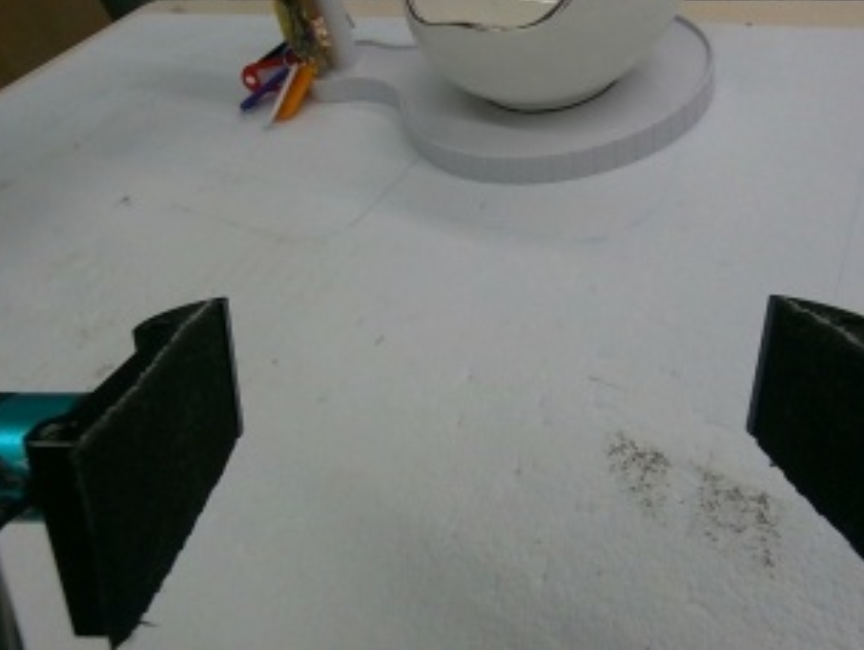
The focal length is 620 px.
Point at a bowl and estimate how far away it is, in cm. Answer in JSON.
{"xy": [533, 30], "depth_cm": 25.6}
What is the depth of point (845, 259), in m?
0.226
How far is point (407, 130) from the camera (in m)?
0.342
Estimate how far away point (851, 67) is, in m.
0.306
